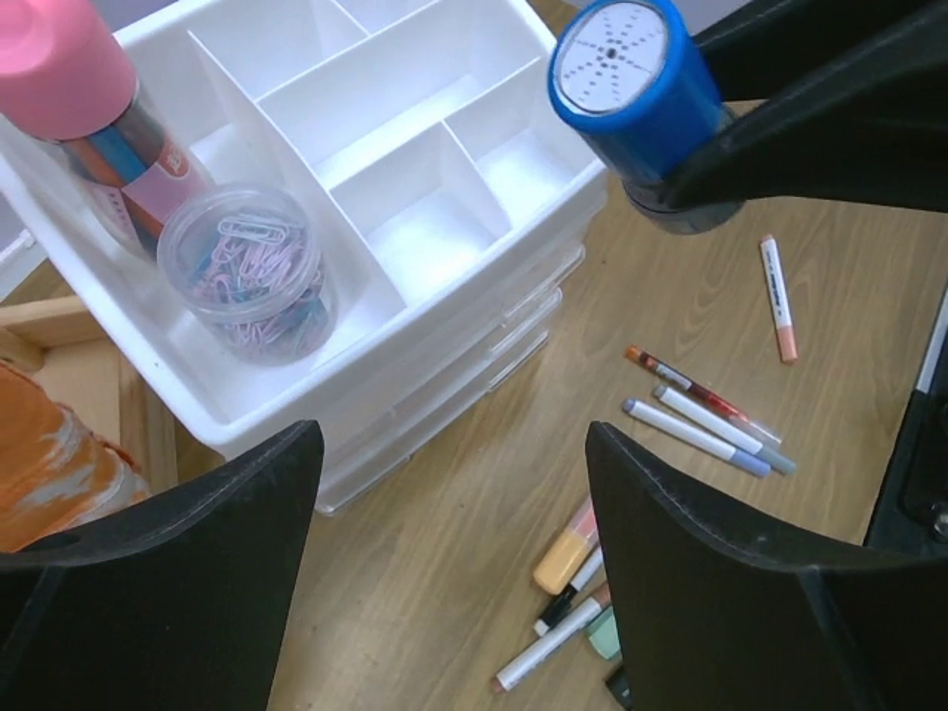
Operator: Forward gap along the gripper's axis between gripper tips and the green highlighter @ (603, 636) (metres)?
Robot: 0.030 m
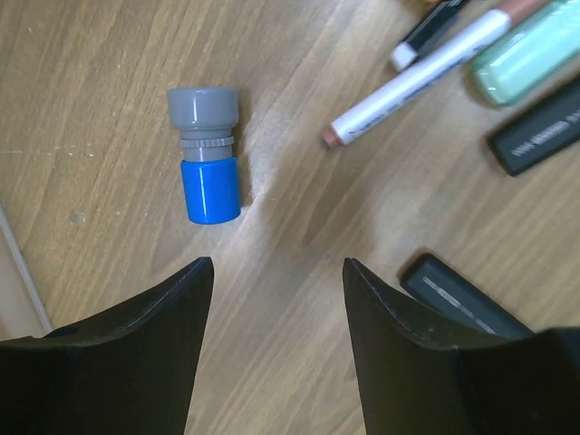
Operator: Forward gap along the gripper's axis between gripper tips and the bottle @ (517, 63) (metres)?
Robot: 0.070 m
